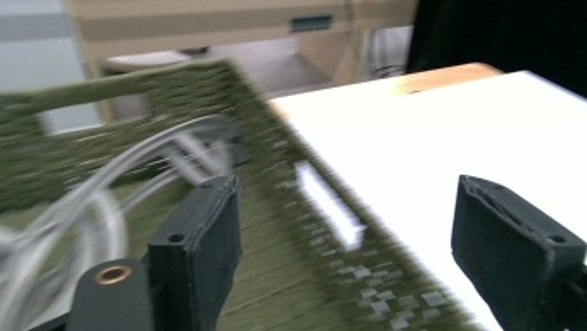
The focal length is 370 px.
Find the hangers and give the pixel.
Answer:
(78, 222)

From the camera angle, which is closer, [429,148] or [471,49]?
[429,148]

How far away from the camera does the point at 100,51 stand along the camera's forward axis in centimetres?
131.0

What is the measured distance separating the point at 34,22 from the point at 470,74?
1229mm

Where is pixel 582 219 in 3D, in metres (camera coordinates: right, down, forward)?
(0.318, 0.059, 0.383)

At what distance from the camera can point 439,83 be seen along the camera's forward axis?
0.677 m

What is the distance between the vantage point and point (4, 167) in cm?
31.4

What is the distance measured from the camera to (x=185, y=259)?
69 mm

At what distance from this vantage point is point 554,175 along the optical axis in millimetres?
445

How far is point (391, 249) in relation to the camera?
7.32 inches

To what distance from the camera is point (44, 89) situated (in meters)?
0.301

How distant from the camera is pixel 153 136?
13.05 inches

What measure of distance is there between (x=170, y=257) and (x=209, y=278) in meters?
0.012

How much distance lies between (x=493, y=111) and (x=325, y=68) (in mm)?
1581

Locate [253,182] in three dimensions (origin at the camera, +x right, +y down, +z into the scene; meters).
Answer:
(-0.041, 0.018, 0.380)

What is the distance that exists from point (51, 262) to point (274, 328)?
0.186 m

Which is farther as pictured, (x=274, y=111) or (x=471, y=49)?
(x=471, y=49)

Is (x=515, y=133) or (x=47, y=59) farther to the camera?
(x=47, y=59)
